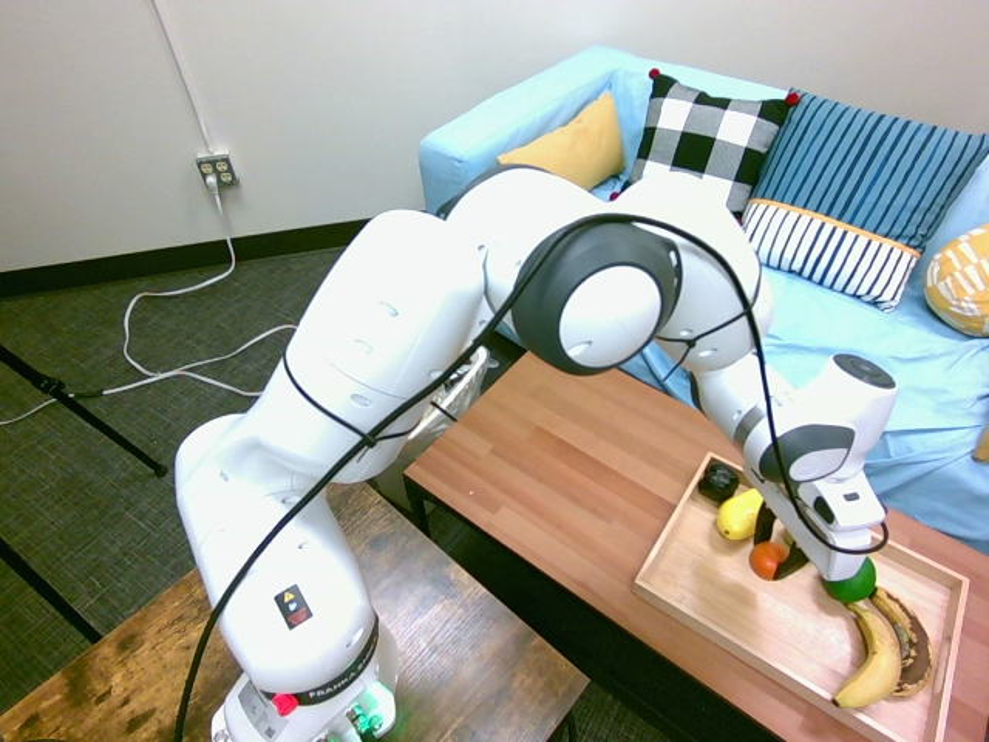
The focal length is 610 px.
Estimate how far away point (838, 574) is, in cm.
71.9
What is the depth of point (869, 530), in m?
0.708
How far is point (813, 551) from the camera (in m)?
0.754
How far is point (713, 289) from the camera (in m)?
0.464
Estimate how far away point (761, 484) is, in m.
0.850
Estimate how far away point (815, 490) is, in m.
0.717
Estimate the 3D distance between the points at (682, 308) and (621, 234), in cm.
11.8
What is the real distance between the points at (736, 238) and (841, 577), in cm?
48.8
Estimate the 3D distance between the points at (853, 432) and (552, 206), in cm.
45.5
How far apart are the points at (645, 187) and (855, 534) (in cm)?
50.5
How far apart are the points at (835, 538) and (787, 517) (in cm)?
9.4
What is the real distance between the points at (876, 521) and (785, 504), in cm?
11.8
